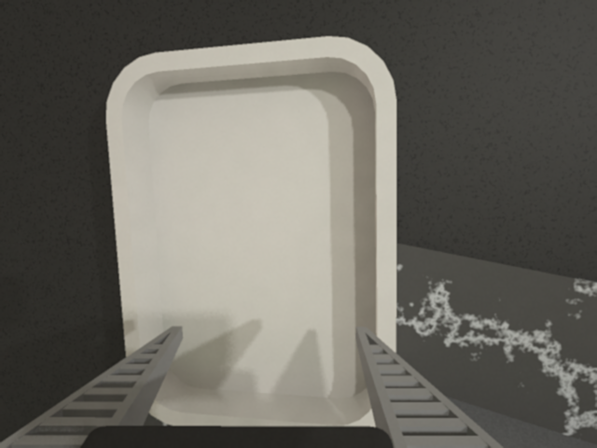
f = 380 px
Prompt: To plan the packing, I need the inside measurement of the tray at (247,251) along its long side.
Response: 16 centimetres.

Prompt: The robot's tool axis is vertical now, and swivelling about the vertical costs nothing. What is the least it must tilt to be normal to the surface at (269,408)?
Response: 90°.

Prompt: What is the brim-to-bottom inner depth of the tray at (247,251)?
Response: 2 centimetres.

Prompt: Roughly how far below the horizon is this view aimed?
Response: 78°.

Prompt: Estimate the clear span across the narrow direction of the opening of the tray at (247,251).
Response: 12 centimetres.

